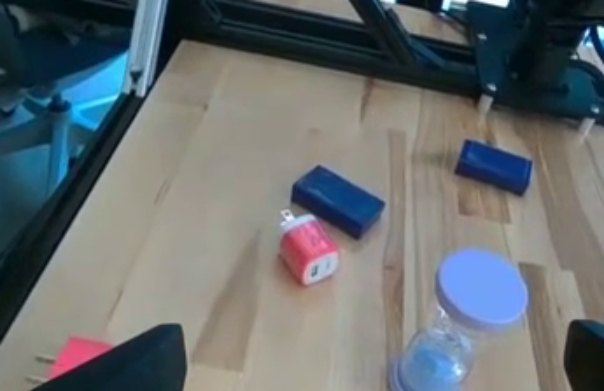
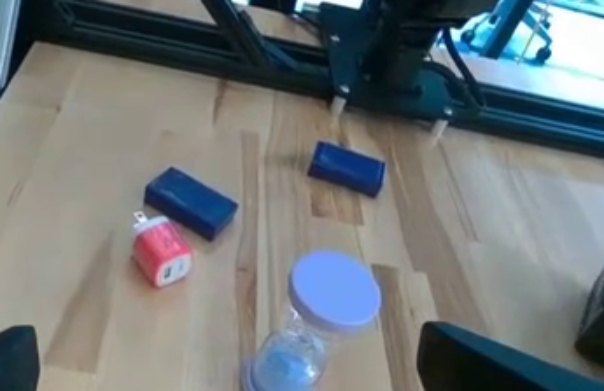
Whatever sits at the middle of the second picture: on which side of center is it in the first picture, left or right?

Right.

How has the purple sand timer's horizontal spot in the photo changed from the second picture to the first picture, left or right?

Right.

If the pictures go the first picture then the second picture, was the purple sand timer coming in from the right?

Yes.

